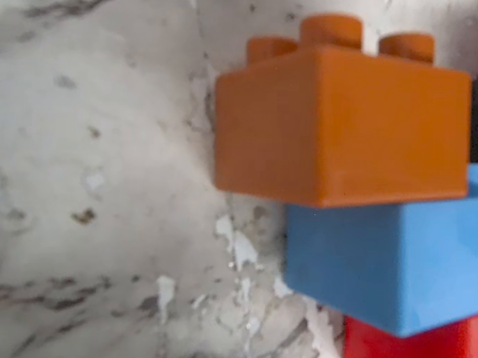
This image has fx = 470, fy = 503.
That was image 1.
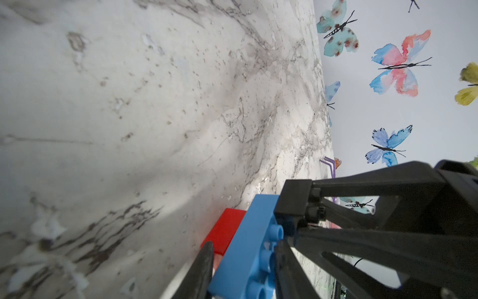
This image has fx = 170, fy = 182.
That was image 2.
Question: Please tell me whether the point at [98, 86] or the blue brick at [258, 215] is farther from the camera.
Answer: The blue brick at [258, 215].

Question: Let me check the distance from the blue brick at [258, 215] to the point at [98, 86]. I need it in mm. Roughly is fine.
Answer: Roughly 97 mm.

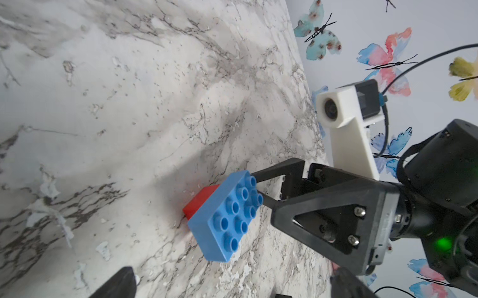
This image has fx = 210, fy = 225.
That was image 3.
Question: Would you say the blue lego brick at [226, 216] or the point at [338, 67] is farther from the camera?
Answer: The point at [338, 67].

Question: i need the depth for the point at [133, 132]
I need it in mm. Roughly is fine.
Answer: Roughly 146 mm.

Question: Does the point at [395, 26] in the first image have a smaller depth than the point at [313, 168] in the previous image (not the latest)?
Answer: Yes.

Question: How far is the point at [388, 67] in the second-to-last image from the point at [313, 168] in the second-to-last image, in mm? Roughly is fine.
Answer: Roughly 424 mm.

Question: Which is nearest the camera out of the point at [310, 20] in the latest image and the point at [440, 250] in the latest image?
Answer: The point at [440, 250] in the latest image.

